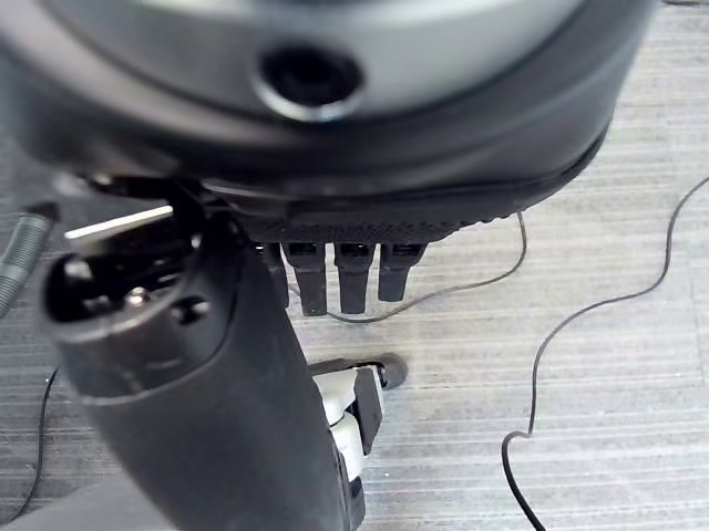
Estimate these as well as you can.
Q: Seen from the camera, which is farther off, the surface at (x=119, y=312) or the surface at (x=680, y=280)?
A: the surface at (x=680, y=280)
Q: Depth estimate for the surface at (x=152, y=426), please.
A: 6.6 cm
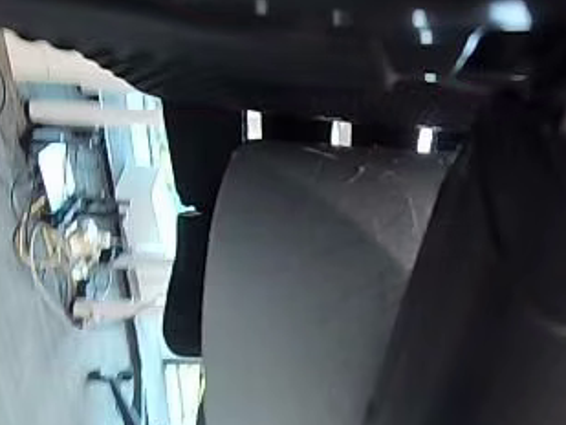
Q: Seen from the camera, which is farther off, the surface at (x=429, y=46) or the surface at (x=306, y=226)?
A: the surface at (x=306, y=226)
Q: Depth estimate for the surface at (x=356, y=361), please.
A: 9.3 cm
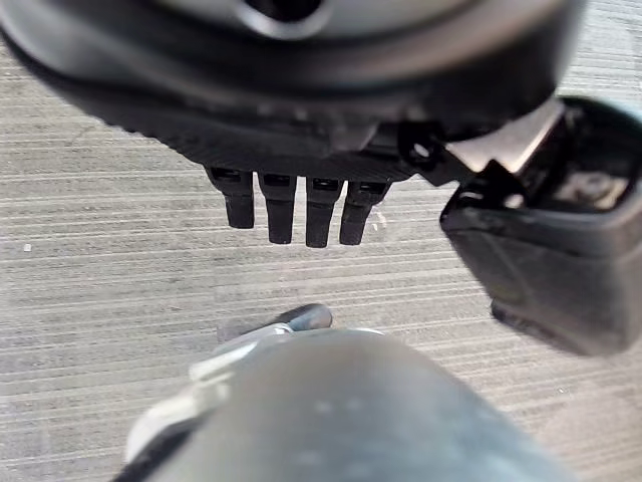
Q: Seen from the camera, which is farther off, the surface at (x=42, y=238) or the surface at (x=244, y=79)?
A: the surface at (x=42, y=238)
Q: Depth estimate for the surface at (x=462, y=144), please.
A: 6.5 cm
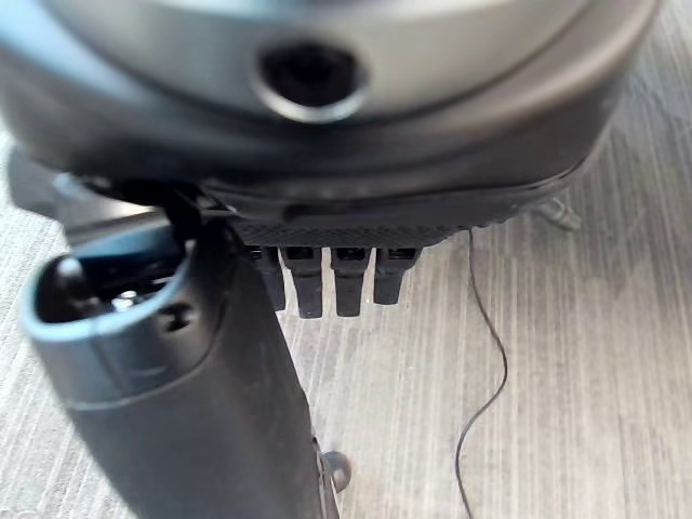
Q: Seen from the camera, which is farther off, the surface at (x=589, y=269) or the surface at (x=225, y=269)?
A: the surface at (x=589, y=269)
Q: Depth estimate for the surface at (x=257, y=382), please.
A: 6.8 cm
